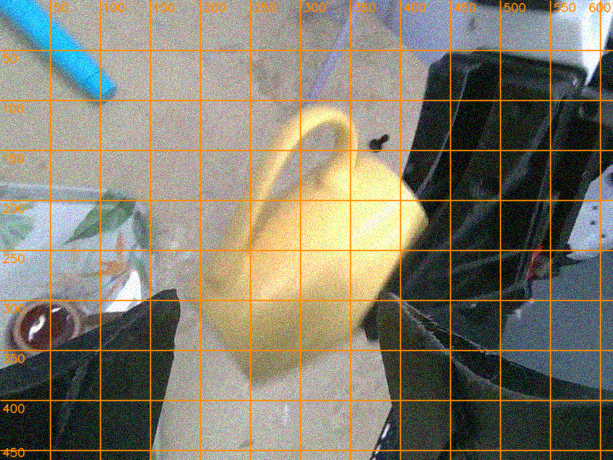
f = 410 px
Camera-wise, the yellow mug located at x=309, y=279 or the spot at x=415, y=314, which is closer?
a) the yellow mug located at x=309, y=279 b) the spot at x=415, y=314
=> b
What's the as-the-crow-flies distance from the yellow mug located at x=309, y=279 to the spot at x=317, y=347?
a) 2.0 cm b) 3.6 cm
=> b
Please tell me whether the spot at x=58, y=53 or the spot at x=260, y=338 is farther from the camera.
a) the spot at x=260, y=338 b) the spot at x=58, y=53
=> b
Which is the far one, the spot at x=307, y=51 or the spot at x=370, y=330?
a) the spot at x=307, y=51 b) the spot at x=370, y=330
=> a
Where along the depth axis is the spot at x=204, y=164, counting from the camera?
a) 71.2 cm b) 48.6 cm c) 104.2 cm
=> b
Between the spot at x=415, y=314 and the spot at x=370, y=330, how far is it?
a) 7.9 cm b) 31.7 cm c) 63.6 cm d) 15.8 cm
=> a
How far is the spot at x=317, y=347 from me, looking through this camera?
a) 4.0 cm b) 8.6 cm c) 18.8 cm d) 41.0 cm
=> c
